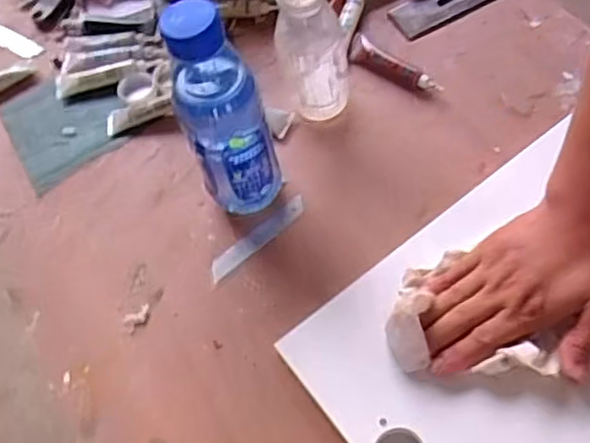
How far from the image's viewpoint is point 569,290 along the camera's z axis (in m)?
0.451

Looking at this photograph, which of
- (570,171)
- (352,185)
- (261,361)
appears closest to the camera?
(570,171)

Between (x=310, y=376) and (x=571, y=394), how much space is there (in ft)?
0.598

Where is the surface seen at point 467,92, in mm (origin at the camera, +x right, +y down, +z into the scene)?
(164, -122, 621)

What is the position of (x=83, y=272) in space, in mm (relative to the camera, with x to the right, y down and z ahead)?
(-177, 42, 578)

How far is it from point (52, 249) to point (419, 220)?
0.317 m

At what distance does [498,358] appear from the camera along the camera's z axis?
0.456 metres

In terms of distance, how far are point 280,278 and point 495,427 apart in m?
0.198

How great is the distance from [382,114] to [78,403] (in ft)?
1.170

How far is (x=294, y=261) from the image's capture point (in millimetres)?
553

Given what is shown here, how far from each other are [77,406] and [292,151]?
27.5 centimetres

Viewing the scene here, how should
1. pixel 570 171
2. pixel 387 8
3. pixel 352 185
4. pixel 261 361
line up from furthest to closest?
pixel 387 8 → pixel 352 185 → pixel 261 361 → pixel 570 171

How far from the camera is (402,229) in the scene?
556 mm

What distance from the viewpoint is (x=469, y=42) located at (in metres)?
0.655

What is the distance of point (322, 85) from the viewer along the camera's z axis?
57.9cm

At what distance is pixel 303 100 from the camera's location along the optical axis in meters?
0.601

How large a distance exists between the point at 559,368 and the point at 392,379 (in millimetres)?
115

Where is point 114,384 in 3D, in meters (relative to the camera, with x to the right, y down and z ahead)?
(-0.136, 0.124, 0.524)

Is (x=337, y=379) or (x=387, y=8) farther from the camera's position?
(x=387, y=8)

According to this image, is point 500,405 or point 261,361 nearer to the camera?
point 500,405

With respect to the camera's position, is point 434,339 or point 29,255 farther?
point 29,255

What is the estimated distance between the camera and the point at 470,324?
467mm

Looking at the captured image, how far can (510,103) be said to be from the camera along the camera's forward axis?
2.000 feet
